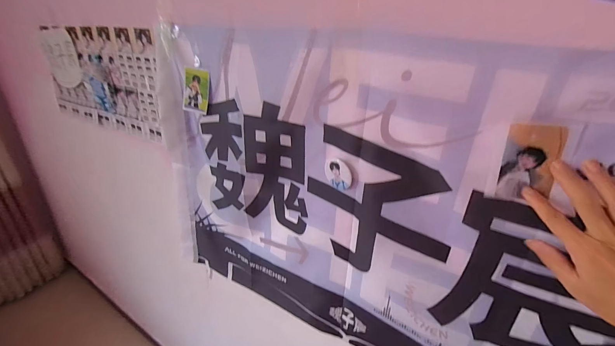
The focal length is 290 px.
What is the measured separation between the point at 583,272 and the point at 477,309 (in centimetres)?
19.7

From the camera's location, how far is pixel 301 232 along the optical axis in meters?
0.613

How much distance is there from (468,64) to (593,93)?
121 mm

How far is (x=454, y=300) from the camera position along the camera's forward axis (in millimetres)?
469

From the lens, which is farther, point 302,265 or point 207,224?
point 207,224

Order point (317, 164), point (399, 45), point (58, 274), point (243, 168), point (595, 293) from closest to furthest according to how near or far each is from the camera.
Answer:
1. point (595, 293)
2. point (399, 45)
3. point (317, 164)
4. point (243, 168)
5. point (58, 274)

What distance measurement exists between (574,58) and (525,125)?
0.074 m

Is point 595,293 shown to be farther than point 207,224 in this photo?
No

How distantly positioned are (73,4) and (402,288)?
103.5 centimetres

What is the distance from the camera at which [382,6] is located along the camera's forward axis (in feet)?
1.245

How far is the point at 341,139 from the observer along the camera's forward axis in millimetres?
480

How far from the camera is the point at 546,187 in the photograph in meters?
0.352

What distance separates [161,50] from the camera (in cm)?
63.3

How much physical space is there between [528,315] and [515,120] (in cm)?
28.8

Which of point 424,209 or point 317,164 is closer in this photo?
point 424,209

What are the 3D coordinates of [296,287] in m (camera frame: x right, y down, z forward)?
(-0.025, 0.269, 0.694)

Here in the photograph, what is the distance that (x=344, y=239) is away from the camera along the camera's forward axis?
1.823 feet

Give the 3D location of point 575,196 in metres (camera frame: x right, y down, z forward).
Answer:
(0.286, 0.026, 0.315)

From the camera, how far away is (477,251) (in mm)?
424

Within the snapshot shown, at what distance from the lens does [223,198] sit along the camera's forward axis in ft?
2.281

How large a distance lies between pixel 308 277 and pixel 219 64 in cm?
47.4

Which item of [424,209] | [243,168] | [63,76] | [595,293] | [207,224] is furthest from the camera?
[63,76]

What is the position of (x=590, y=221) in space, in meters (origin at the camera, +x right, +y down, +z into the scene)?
(0.292, 0.050, 0.304)
